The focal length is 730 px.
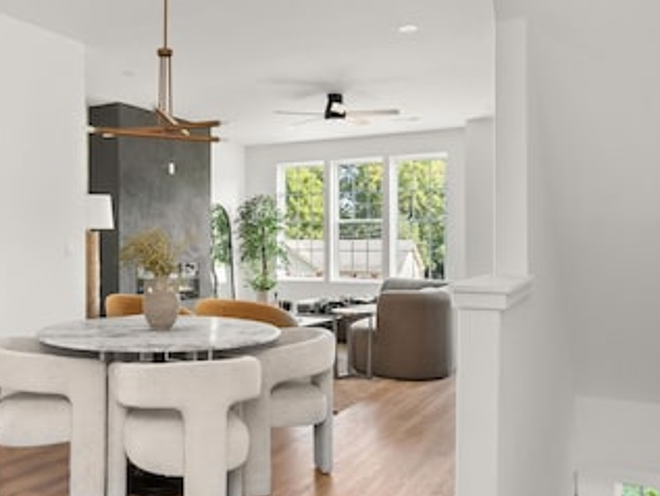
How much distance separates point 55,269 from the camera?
495 cm

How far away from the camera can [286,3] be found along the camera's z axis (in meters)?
4.54

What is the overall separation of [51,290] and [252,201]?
5.57 metres

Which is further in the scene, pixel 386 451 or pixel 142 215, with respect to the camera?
pixel 142 215

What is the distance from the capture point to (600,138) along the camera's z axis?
3303 mm

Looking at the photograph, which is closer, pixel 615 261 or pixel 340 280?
pixel 615 261

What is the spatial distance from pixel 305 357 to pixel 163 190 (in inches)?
189

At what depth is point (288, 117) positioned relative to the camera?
8.42 metres

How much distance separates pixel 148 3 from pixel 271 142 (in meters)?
6.05

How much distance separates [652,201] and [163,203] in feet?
17.8

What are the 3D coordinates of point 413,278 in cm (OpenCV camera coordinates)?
(93, 35, 876)

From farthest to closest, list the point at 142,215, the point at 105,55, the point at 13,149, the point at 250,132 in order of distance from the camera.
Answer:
the point at 250,132
the point at 142,215
the point at 105,55
the point at 13,149

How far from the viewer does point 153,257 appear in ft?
11.7

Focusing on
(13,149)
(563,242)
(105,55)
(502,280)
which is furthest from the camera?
(105,55)

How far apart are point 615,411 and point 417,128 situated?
546 cm

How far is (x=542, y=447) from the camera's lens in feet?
11.3

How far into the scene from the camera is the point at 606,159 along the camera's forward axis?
133 inches

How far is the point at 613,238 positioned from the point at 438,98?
4.17 meters

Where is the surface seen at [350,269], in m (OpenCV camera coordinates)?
(0.25, 0.30, 10.27)

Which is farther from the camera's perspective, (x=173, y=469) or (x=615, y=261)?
(x=615, y=261)

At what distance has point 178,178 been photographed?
8166 millimetres

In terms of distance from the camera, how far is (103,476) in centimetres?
315

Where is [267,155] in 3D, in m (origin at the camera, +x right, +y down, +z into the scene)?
(-0.94, -1.36, 10.65)
